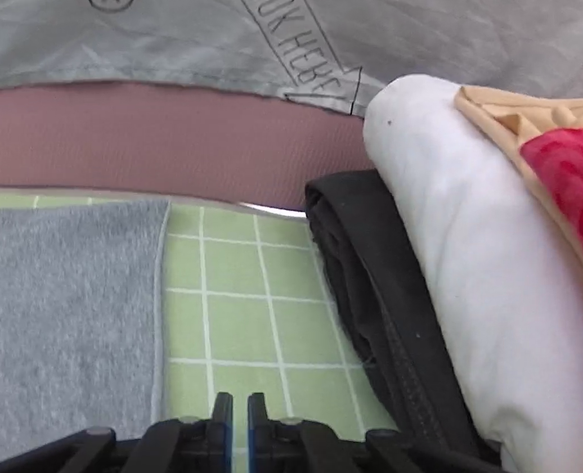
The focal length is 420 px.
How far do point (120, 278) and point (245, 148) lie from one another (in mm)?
127

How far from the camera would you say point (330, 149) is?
0.305 m

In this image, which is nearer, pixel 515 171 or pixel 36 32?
pixel 515 171

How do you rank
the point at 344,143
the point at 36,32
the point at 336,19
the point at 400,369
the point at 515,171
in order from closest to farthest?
the point at 515,171 → the point at 400,369 → the point at 36,32 → the point at 336,19 → the point at 344,143

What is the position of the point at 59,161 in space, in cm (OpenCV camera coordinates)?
(-15.5, -5.6, 25.1)

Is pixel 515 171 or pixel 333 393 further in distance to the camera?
pixel 333 393

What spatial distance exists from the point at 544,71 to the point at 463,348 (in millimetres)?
266

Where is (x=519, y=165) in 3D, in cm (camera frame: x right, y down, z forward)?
(9.3, -3.2, 15.2)

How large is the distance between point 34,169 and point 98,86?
72 mm

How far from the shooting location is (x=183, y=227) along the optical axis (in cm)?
26.6

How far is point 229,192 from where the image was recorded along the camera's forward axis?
298mm

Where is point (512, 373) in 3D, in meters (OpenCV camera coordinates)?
(0.075, 0.043, 0.121)

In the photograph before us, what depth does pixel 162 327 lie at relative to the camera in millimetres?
205

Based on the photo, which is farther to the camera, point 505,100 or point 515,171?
point 505,100

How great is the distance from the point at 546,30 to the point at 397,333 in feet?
0.887

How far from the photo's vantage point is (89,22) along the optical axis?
0.710 ft

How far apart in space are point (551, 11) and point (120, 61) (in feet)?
1.032

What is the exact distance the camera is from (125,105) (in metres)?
0.253

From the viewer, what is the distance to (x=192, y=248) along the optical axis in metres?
0.255

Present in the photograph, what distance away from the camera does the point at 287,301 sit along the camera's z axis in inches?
9.71

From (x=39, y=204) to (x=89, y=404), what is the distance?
0.149 meters

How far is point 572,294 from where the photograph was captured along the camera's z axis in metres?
0.120

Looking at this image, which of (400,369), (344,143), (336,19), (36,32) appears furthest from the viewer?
(344,143)
